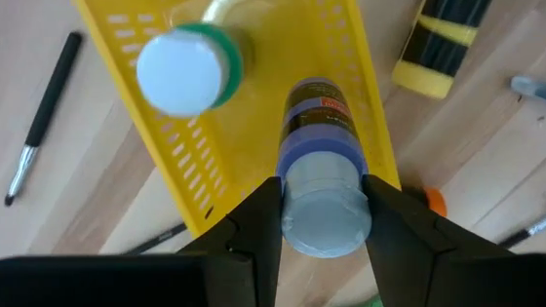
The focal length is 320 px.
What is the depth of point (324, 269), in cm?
25.1
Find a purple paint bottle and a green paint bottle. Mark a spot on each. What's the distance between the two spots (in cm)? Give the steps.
Purple paint bottle: at (316, 139), depth ≈ 10.6 cm
Green paint bottle: at (189, 67), depth ≈ 9.8 cm
Difference in the image plane ≈ 4.6 cm
Depth difference = 10.6 - 9.8 = 0.8 cm
Distance = sqrt(difference in the image plane^2 + depth difference^2) = sqrt(4.6^2 + 0.8^2) = 4.7 cm
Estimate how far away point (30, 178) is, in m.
0.22
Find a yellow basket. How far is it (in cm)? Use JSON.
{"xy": [127, 85], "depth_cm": 14.2}
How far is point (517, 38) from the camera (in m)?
0.20
